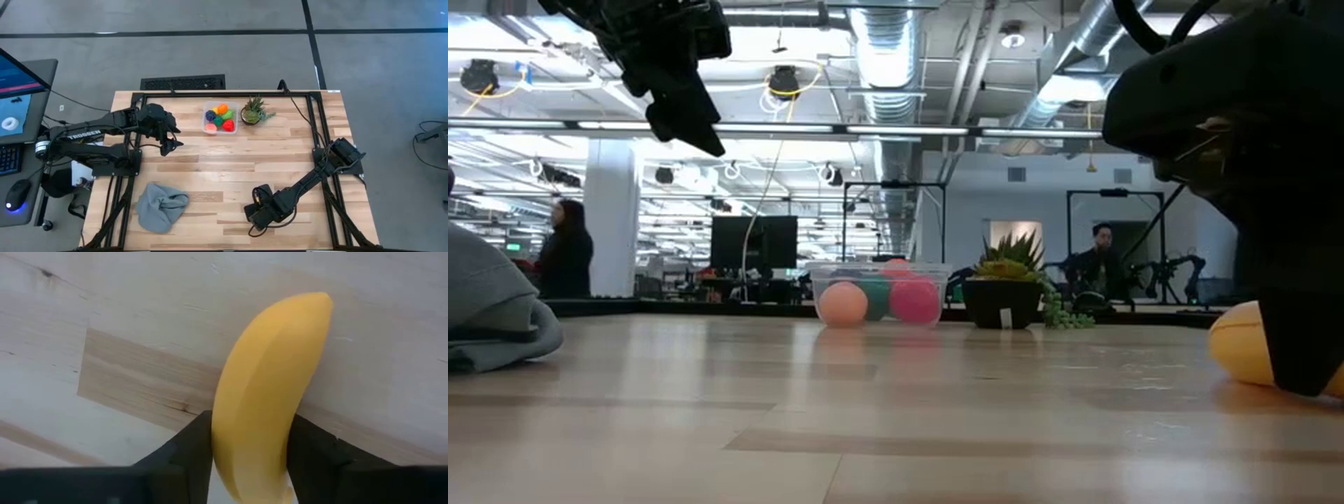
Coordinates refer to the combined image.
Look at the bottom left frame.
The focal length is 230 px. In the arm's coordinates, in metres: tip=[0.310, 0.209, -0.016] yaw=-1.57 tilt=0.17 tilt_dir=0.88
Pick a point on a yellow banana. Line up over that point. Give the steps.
Yellow banana: pixel (270, 392)
Going straight down, the gripper lands at: (246, 417)
Error right in the picture ≈ 0.009 m
Error up in the picture ≈ 0.020 m
Picture right, in the arm's axes = (cos(yaw), sin(yaw)) = (cos(-1.57), sin(-1.57)) = (0.001, -1.000)
Picture up, in the arm's axes = (-sin(yaw), cos(yaw)) = (1.000, 0.001)
Move = error right × picture right + error up × picture up = 0.009 × (0.001, -1.000) + 0.020 × (1.000, 0.001) = (0.020, -0.009) m
Goal = tip + move = (0.310, 0.209) + (0.020, -0.009) = (0.330, 0.200) m
Distance to move = √(0.020² + (-0.009)²) = 0.022 m
Lined up already (within 0.02 m)? 0.022 ≥ 0.02, so no
